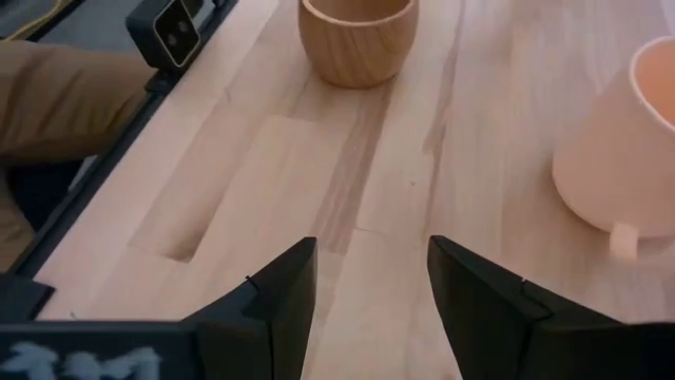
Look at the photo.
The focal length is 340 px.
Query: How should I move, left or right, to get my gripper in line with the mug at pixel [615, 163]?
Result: Right.
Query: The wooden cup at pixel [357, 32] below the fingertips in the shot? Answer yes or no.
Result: No.
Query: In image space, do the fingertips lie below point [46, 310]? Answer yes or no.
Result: No.
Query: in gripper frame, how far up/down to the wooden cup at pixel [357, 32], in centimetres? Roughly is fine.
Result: Up 8cm.
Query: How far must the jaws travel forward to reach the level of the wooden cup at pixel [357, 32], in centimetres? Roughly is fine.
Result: 16cm.
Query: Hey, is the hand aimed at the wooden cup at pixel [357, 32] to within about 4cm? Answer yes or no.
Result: No.
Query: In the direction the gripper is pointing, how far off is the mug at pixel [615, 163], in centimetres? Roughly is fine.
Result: 7cm.
